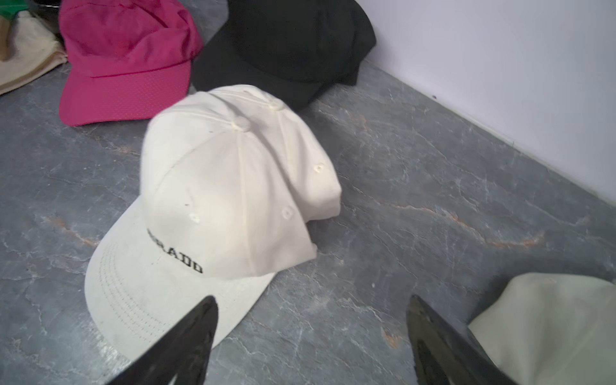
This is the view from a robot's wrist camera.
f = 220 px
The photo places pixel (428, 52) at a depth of 31.7 centimeters.
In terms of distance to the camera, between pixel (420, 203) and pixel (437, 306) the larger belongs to pixel (420, 203).
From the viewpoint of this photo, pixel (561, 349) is 19.4 centimeters away.
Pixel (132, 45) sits 32.5 centimeters from the camera.
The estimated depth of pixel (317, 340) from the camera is 20.8 centimeters.
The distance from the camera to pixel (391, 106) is 33.7 centimeters.
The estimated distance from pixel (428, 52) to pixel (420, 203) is 21.2 centimeters.
